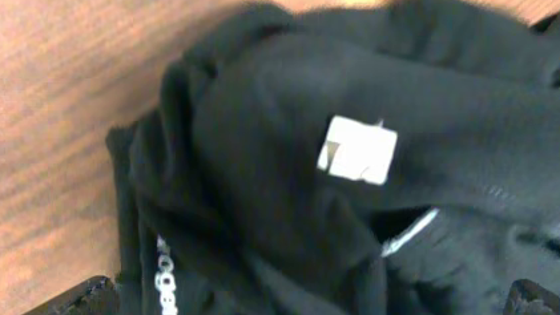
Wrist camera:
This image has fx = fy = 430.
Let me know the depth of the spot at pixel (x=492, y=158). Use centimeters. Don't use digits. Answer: seventeen centimetres
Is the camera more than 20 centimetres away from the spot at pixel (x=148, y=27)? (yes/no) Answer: yes
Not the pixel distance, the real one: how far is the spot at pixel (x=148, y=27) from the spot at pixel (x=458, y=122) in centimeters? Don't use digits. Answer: eighteen centimetres
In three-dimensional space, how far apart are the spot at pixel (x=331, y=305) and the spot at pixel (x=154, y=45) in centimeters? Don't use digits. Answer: eighteen centimetres
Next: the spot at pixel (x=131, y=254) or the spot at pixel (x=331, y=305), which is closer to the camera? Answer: the spot at pixel (x=331, y=305)
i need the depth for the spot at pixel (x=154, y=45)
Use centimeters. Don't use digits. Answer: twenty-five centimetres
